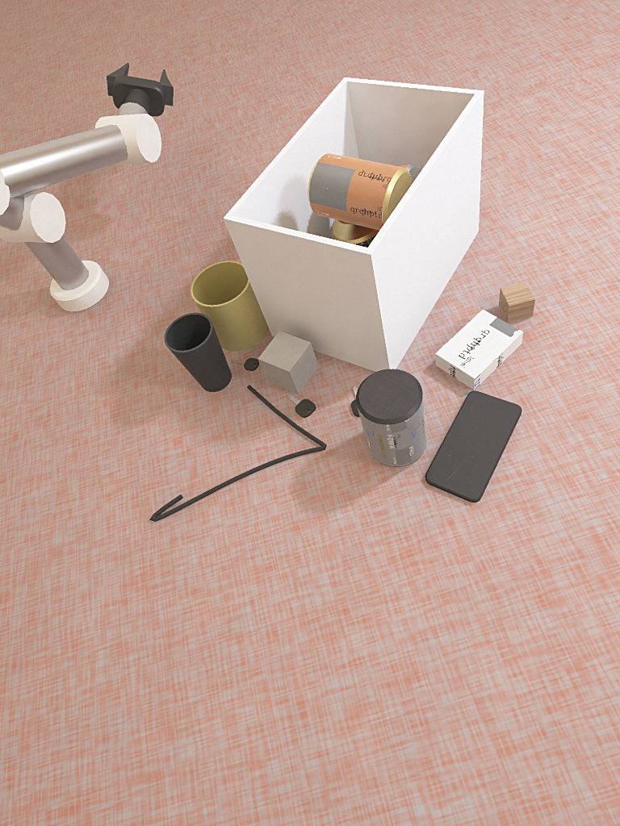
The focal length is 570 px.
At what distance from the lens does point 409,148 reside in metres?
0.825

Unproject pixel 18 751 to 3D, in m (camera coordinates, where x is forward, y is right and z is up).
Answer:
(0.621, -0.315, -0.367)

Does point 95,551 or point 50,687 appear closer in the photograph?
point 50,687

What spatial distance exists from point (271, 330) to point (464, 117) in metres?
0.373

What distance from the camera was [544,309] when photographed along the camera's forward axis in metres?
0.784

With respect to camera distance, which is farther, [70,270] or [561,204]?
[70,270]

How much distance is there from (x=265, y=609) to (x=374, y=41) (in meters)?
1.231

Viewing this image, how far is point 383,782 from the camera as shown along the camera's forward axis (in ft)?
1.756

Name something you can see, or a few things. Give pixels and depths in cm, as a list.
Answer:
- key (303, 406): 78.0 cm
- mug (234, 315): 80.1 cm

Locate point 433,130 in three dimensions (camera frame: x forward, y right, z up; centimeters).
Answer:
(78.1, 16.8, 38.6)

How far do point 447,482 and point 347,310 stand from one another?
240 mm

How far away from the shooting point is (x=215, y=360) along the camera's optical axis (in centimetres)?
77.6

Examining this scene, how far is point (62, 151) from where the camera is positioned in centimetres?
84.6

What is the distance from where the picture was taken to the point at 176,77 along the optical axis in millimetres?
1380

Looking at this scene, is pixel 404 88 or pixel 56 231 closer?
pixel 404 88

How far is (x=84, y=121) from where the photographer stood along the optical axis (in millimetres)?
1360

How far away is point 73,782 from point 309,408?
0.494 metres

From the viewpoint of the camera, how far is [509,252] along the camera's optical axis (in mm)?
853
